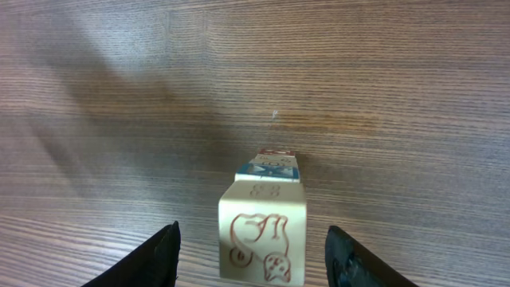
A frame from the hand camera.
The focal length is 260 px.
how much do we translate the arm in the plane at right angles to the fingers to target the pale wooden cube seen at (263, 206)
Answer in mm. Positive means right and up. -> (4, 16)
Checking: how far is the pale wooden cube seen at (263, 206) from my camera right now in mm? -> 87
